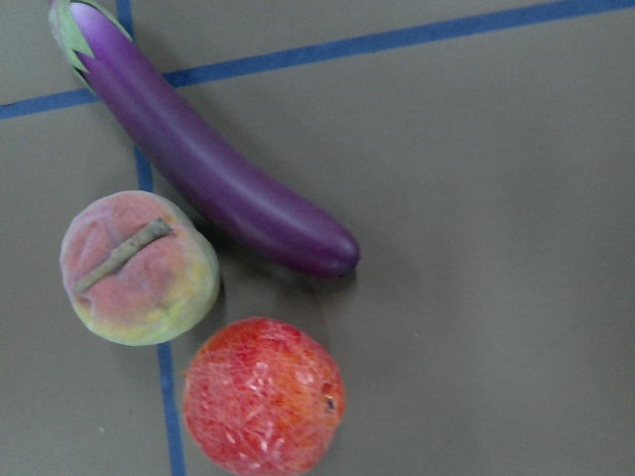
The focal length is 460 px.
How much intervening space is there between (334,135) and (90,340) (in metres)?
0.208

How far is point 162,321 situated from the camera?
8.92 inches

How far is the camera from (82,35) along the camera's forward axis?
256 mm

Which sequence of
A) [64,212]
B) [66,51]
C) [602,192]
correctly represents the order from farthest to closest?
[64,212]
[66,51]
[602,192]

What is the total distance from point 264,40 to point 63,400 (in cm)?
26.9

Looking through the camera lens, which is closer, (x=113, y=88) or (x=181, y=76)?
(x=113, y=88)

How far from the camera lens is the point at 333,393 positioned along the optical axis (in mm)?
219

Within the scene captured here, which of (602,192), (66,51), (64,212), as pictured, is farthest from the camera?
(64,212)

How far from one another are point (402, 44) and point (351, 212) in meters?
0.098

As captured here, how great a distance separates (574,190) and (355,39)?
0.475 ft

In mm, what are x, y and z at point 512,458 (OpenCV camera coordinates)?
(106, 122, 249)

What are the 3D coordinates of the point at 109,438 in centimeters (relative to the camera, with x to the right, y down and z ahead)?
(-13.7, 13.4, 30.1)

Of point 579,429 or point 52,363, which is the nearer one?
point 579,429

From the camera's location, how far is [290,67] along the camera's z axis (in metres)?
0.268

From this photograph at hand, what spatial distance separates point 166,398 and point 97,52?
0.211 meters

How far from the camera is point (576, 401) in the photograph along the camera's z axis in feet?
0.794

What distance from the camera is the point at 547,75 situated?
240 mm

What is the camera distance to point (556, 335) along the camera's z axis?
243 mm

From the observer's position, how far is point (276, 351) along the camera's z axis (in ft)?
0.697

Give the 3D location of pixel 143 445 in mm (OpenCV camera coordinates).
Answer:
(-113, 136, 296)

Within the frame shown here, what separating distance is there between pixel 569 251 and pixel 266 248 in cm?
15.9

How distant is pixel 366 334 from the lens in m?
0.264

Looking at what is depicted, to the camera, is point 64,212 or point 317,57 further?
point 64,212
